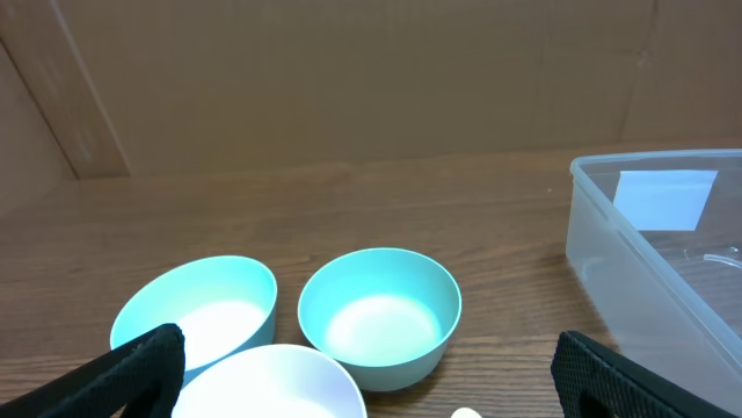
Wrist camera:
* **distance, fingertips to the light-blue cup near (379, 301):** 0.24 metres
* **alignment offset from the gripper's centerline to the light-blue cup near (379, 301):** right: 0.01 metres, then down: 0.15 metres
